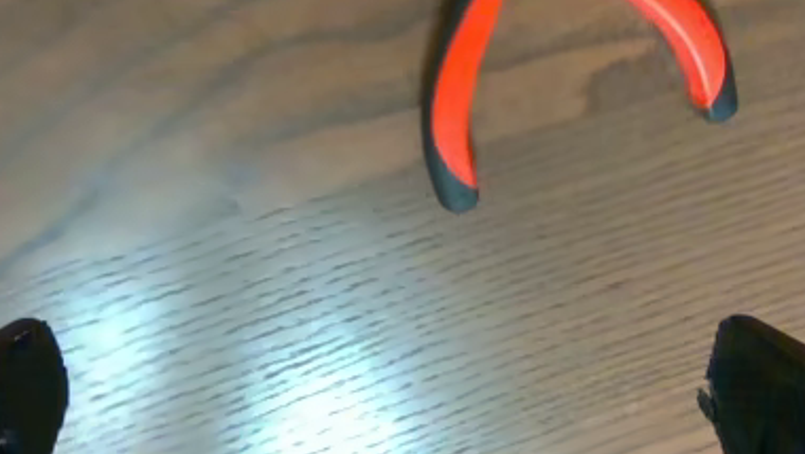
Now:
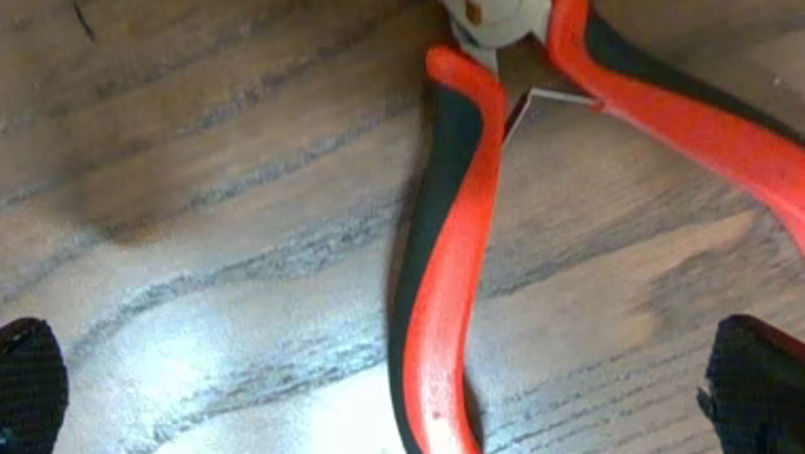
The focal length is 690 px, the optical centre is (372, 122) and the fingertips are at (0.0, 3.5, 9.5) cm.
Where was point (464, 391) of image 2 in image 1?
[469, 126]
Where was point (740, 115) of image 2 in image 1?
out of view
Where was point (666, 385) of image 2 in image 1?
[589, 147]
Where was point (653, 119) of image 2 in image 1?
out of view
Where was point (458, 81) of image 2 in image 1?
out of view
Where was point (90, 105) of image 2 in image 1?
out of view
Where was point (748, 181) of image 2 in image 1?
[657, 7]
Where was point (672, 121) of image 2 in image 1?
out of view
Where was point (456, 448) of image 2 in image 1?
[462, 159]
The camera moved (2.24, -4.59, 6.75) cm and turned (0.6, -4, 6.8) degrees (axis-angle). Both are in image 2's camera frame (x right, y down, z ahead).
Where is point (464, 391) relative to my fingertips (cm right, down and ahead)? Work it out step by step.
Same point in image 1: (469, 126)
Lens distortion: small
Without the rotation = (469, 126) rotated by (-0.6, 4, -6.8) degrees = (519, 119)
Disparity in y = 119 - 391 = -272 px
Pixels from centre = 119 - 122 = -3 px
Depth = (focal length · move down - pixels from centre · move ahead) / disparity = (690 · (-4.59) - (-3) · 6.75) / (-272) = (-3167.1 - (-20.25)) / (-272) = -3146.85 / (-272) = 11.6 cm
Right of the camera = (x - centre x) · depth / focal length = (464 - 372) · 11.6 / 690 = 1.5 cm
Down from the camera = (y - centre y) · depth / focal length = (391 - 122) · 11.6 / 690 = 4.5 cm
From the fingertips = (right, down, depth) - fingertips = (1.5, 4.5, 11.6) - (0.0, 3.5, 9.5) = (1.5, 1.0, 2.1) cm
Between the fingers? no
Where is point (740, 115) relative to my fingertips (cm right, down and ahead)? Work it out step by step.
Same point in image 1: out of view, so can't triangulate
Depth ≈ 10.1 cm
Right of the camera = (x - centre x) · depth / focal length = (740 - 372) · 10.1 / 690 = 5.4 cm
Down from the camera = (y - centre y) · depth / focal length = (115 - 122) · 10.1 / 690 = -0.1 cm
From the fingertips = (right, down, depth) - fingertips = (5.4, -0.1, 10.1) - (0.0, 3.5, 9.5) = (5.4, -3.6, 0.6) cm
Between the fingers? no
